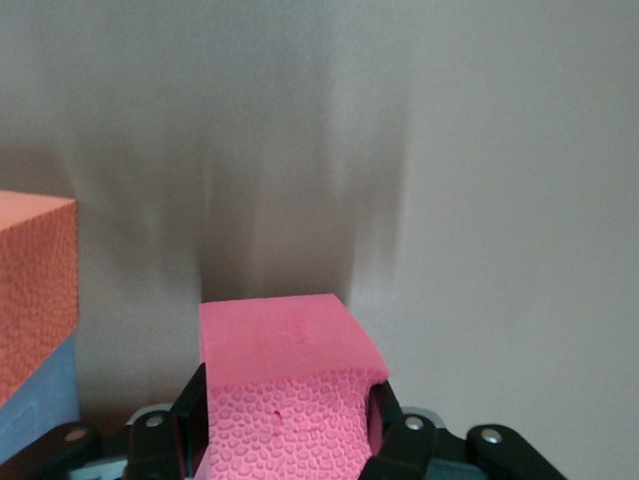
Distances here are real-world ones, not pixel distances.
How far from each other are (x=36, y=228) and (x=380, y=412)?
0.436 ft

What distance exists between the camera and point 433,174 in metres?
0.18

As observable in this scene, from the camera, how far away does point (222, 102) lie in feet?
0.54

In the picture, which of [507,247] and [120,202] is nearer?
[120,202]

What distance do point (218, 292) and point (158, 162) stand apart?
6.2cm

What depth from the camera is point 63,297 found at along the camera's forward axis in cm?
16.8

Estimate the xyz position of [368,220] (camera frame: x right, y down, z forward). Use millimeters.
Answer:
(22, -9, 184)

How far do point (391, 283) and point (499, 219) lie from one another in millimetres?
58

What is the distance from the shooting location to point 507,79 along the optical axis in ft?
0.57

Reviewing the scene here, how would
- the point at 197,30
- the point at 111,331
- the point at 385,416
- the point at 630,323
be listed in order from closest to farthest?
the point at 385,416
the point at 197,30
the point at 111,331
the point at 630,323

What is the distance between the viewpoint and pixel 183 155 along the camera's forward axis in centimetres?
17.0

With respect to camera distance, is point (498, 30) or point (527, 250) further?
point (527, 250)

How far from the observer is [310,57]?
0.16m

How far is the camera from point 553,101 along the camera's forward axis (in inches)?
7.02

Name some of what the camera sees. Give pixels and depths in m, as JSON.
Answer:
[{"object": "orange block", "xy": [25, 294], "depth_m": 0.140}]

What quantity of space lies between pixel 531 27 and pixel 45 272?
216mm

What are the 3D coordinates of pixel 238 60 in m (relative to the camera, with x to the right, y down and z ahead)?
(-0.032, -0.071, 0.162)

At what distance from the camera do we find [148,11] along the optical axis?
154 mm
